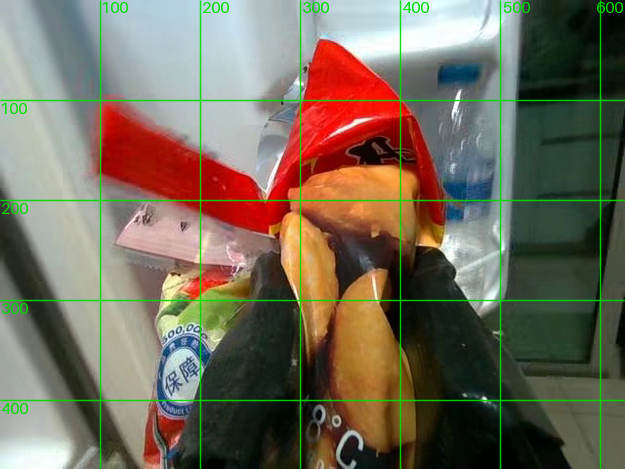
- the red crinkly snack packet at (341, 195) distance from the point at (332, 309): 1in
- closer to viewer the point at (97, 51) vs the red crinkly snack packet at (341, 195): The red crinkly snack packet at (341, 195)
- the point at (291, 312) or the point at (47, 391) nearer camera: The point at (291, 312)
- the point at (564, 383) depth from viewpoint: 38in
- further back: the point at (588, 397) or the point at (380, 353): The point at (588, 397)
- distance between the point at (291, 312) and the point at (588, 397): 44in
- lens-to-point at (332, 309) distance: 3in
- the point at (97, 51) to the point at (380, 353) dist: 8in
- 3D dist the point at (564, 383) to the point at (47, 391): 42in
